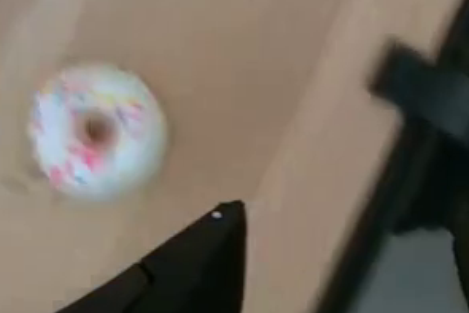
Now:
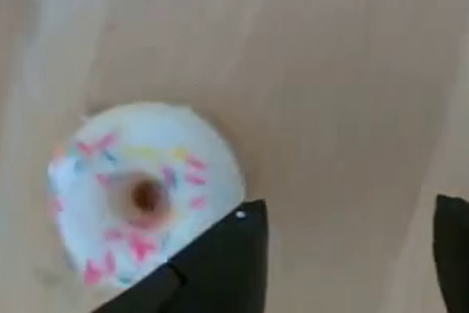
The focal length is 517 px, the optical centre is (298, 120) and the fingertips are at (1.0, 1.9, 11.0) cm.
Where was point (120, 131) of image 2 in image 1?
[89, 81]
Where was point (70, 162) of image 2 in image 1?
[53, 97]
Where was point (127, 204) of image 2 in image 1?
[86, 132]
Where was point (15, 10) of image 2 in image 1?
out of view
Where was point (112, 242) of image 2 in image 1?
[72, 154]
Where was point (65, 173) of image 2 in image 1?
[49, 104]
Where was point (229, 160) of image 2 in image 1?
[159, 111]
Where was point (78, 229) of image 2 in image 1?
[50, 143]
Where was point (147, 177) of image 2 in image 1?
[104, 114]
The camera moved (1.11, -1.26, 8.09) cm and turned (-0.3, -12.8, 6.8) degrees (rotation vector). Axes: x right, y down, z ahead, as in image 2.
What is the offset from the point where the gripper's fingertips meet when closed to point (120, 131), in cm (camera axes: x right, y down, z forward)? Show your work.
Match in image 1: (89, 81)
Lens distortion: small
Corrected for the turn = (89, 81) rotated by (0.3, 12.8, -6.8) degrees = (211, 98)
Disparity in x = 211 - 120 = 91 px
Pixels from centre = 211 - 298 = -87 px
Depth = (focal length × move right - pixels from centre × move ahead) / disparity = (517 × 1.11 - (-87) × 8.09) / 91 = (573.87 - (-703.83)) / 91 = 1277.7 / 91 = 14.0 cm
Right of the camera = (x - centre x) × depth / focal length = (120 - 298) × 14.0 / 517 = -4.8 cm
Down from the camera = (y - centre y) × depth / focal length = (131 - 120) × 14.0 / 517 = 0.3 cm
From the fingertips = (right, down, depth) - fingertips = (-4.8, 0.3, 14.0) - (1.0, 1.9, 11.0) = (-5.8, -1.6, 3.0) cm
Would the fingertips close on that exact spot? no
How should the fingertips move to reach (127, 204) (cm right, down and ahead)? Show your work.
Match in image 1: (86, 132)
Lens distortion: small
Corrected for the turn = (86, 132) rotated by (0.3, 12.8, -6.8) degrees = (214, 146)
Disparity in x = 214 - 127 = 87 px
Pixels from centre = 214 - 298 = -84 px
Depth = (focal length × move right - pixels from centre × move ahead) / disparity = (517 × 1.11 - (-84) × 8.09) / 87 = (573.87 - (-679.56)) / 87 = 1253.43 / 87 = 14.4 cm
Right of the camera = (x - centre x) × depth / focal length = (127 - 298) × 14.4 / 517 = -4.8 cm
Down from the camera = (y - centre y) × depth / focal length = (204 - 120) × 14.4 / 517 = 2.3 cm
From the fingertips = (right, down, depth) - fingertips = (-4.8, 2.3, 14.4) - (1.0, 1.9, 11.0) = (-5.8, 0.4, 3.4) cm
Would the fingertips close on that exact spot? no
